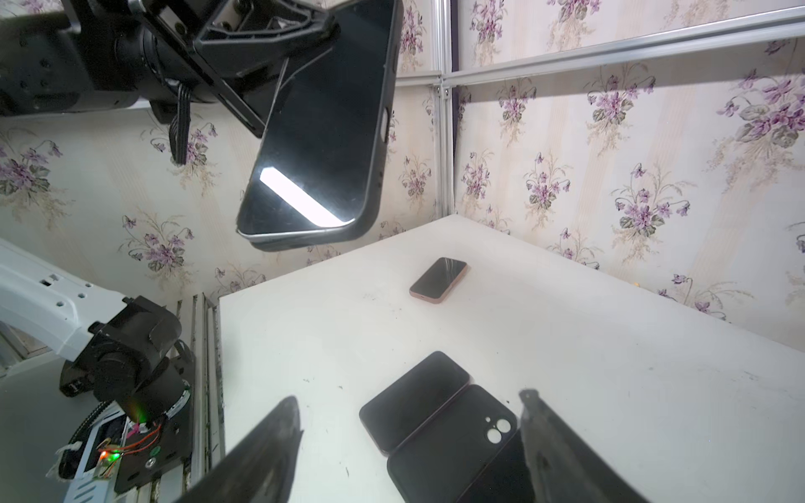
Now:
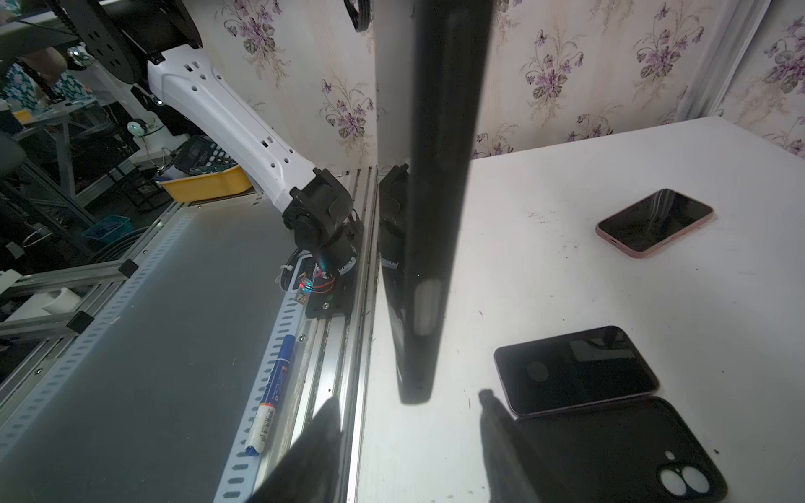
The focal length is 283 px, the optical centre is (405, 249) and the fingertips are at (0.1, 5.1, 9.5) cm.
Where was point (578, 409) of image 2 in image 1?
[428, 421]
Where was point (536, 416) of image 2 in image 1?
[401, 447]
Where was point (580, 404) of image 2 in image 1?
[428, 417]
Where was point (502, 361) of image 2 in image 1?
[367, 416]
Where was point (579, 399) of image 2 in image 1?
[428, 413]
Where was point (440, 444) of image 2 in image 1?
out of view
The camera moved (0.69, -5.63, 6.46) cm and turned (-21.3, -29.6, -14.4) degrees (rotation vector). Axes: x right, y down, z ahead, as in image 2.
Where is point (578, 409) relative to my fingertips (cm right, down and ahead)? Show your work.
Match in image 1: (428, 421)
Lens distortion: small
Without the rotation = (428, 421) rotated by (21.3, 29.6, 14.4) degrees = (546, 331)
Disparity in y = 331 − 409 = -78 px
Pixels from centre = 331 − 249 = 82 px
Depth = (focal length × move down − pixels from centre × move ahead) / disparity = (283 × (-5.63) − 82 × 6.46) / (-78) = (-1593.29 − 529.72) / (-78) = -2123.01 / (-78) = 27.2 cm
Right of the camera ≈ 16.7 cm
Down from the camera ≈ 14.4 cm
From the fingertips = (right, down, depth) − fingertips = (16.7, 14.4, 27.2) − (0.1, 5.1, 9.5) = (16.6, 9.3, 17.7) cm
Between the fingers? no
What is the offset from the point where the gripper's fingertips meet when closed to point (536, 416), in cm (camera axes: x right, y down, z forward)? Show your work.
Match in image 1: (401, 447)
Lens distortion: small
Without the rotation = (401, 447) rotated by (21.3, 29.6, 14.4) degrees = (512, 338)
Disparity in y = 338 − 416 = -78 px
Pixels from centre = 338 − 249 = 89 px
Depth = (focal length × move down − pixels from centre × move ahead) / disparity = (283 × (-5.63) − 89 × 6.46) / (-78) = (-1593.29 − 574.94) / (-78) = -2168.23 / (-78) = 27.8 cm
Right of the camera ≈ 12.9 cm
Down from the camera ≈ 15.4 cm
From the fingertips = (right, down, depth) − fingertips = (12.9, 15.4, 27.8) − (0.1, 5.1, 9.5) = (12.8, 10.3, 18.3) cm
Between the fingers? no
